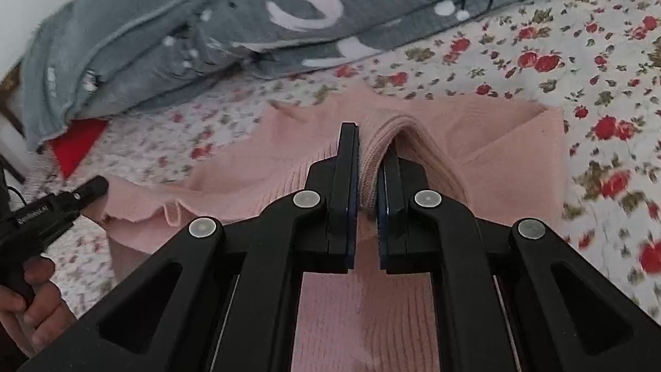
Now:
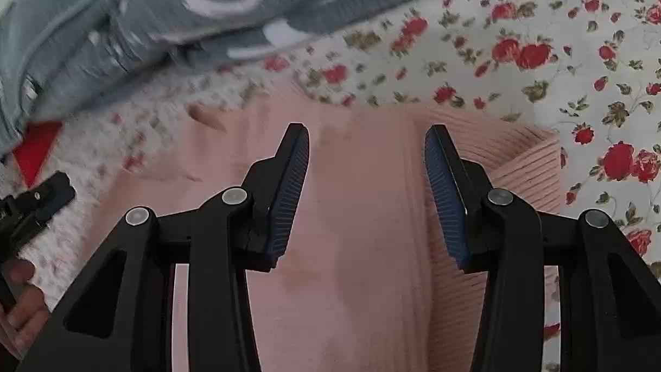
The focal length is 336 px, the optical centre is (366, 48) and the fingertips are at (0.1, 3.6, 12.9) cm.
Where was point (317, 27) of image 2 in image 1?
[384, 44]
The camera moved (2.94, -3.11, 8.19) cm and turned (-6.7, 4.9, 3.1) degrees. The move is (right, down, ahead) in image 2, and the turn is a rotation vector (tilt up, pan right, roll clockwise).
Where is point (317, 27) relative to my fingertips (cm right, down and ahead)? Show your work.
Same point in image 1: (384, 44)
Lens distortion: small
With the camera's turn undone = (384, 44) rotated by (6.7, -4.9, -3.1) degrees = (354, 4)
Disparity in x = 354 − 317 = 37 px
Pixels from centre = 354 − 366 = -12 px
Depth = (focal length × move right − pixels from centre × move ahead) ÷ disparity = (336 × 2.94 − (-12) × 8.19) ÷ 37 = (987.84 − (-98.28)) ÷ 37 = 1086.12 ÷ 37 = 29.4 cm
Right of the camera = (x − centre x) × depth ÷ focal length = (317 − 366) × 29.4 ÷ 336 = -4.3 cm
Down from the camera = (y − centre y) × depth ÷ focal length = (27 − 48) × 29.4 ÷ 336 = -1.8 cm
Offset = (right, down, depth) − fingertips = (-4.3, -1.8, 29.4) − (0.1, 3.6, 12.9) = (-4.4, -5.4, 16.5) cm
Between the fingers? no
